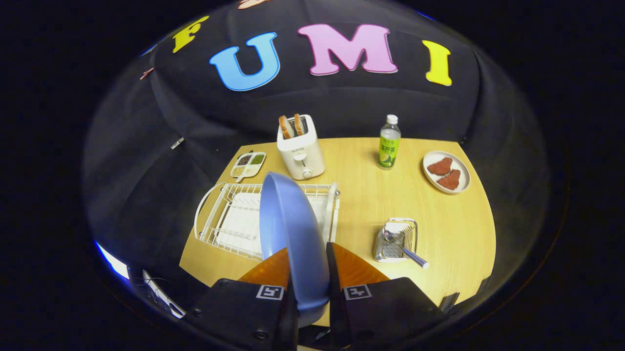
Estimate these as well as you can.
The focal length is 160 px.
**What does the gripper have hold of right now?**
It is holding a blue plate between its fingers.

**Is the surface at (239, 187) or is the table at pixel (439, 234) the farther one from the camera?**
the surface at (239, 187)

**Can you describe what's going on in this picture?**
A gripper is working over a light wooden table set with kitchen items, including a white rack, a toaster, a bottle and a plate with reddish-brown pieces on it. Behind the table is a dark backdrop decorated with large colorful letters.

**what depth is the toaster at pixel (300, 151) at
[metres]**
around 0.440 metres

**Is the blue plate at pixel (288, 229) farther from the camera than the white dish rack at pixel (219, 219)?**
no

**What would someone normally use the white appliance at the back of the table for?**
It is a toaster, used for browning slices of bread.

